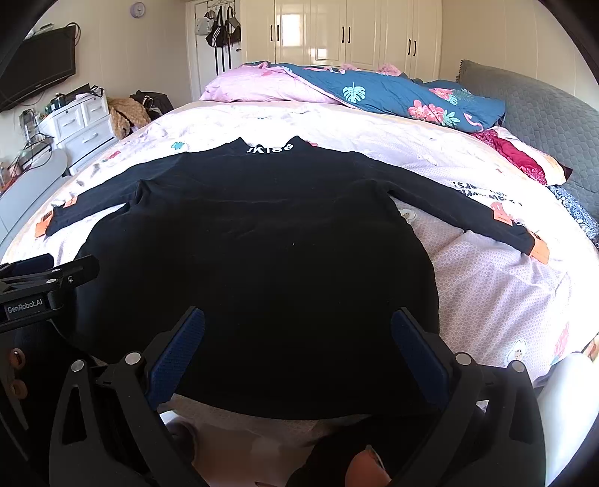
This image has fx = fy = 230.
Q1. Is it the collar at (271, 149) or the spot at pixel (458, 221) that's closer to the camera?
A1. the spot at pixel (458, 221)

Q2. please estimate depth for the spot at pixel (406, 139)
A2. 53.3 centimeters

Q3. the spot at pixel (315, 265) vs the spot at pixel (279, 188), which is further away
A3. the spot at pixel (279, 188)

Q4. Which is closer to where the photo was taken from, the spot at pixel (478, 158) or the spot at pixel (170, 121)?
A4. the spot at pixel (478, 158)

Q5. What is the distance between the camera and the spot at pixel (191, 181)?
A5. 33.9 centimeters

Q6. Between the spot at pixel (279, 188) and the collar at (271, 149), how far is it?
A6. 16.7 centimeters

